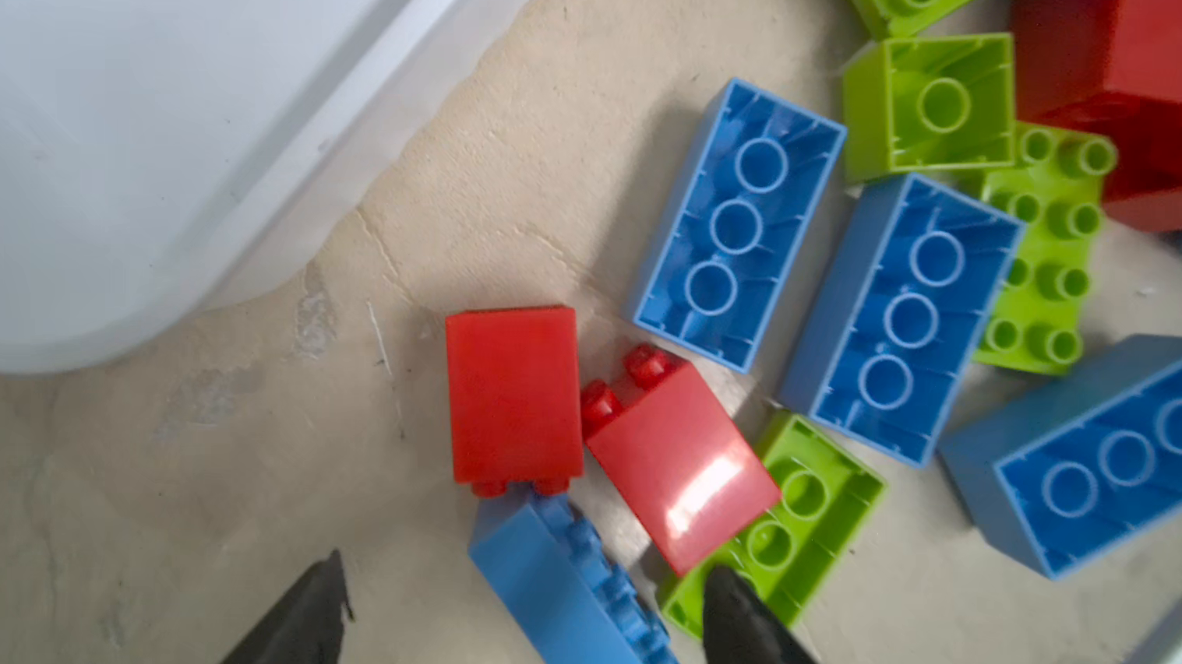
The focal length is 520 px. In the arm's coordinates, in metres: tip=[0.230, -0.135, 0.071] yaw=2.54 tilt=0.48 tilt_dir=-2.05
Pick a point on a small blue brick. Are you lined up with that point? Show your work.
Small blue brick: at (1127, 440)
Spot straight below the gripper: (529, 521)
Offset right in the image: about 0.154 m
Offset up in the image: about 0.016 m
Image right, in the arm's axes = (cos(yaw), sin(yaw)) = (cos(2.54), sin(2.54)) = (-0.824, 0.566)
Image up, in the arm's axes = (-sin(yaw), cos(yaw)) = (-0.566, -0.824)
Move = offset right * image right + offset up * image up = 0.154 * (-0.824, 0.566) + 0.016 * (-0.566, -0.824) = (-0.136, 0.074) m
New position = tip + move = (0.230, -0.135) + (-0.136, 0.074) = (0.094, -0.061) m
Distance to move = sqrt((-0.136)^2 + 0.074^2) = 0.155 m
Lined up (within 0.02 m)? 0.155 >= 0.02, so no
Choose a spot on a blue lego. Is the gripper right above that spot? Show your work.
Blue lego: at (909, 290)
Spot straight below the gripper: (529, 521)
Offset right in the image: about 0.101 m
Offset up in the image: about 0.052 m
Image right, in the arm's axes = (cos(yaw), sin(yaw)) = (cos(2.54), sin(2.54)) = (-0.824, 0.566)
Image up, in the arm's axes = (-sin(yaw), cos(yaw)) = (-0.566, -0.824)
Move = offset right * image right + offset up * image up = 0.101 * (-0.824, 0.566) + 0.052 * (-0.566, -0.824) = (-0.113, 0.014) m
New position = tip + move = (0.230, -0.135) + (-0.113, 0.014) = (0.117, -0.121) m
Distance to move = sqrt((-0.113)^2 + 0.014^2) = 0.114 m
Lined up (within 0.02 m)? 0.114 >= 0.02, so no
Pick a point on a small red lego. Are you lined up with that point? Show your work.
Small red lego: at (671, 450)
Spot straight below the gripper: (529, 521)
Offset right in the image: about 0.035 m
Offset up in the image: about 0.017 m
Image right, in the arm's axes = (cos(yaw), sin(yaw)) = (cos(2.54), sin(2.54)) = (-0.824, 0.566)
Image up, in the arm's axes = (-sin(yaw), cos(yaw)) = (-0.566, -0.824)
Move = offset right * image right + offset up * image up = 0.035 * (-0.824, 0.566) + 0.017 * (-0.566, -0.824) = (-0.038, 0.006) m
New position = tip + move = (0.230, -0.135) + (-0.038, 0.006) = (0.192, -0.129) m
Distance to move = sqrt((-0.038)^2 + 0.006^2) = 0.038 m
Lined up (within 0.02 m)? 0.038 >= 0.02, so no
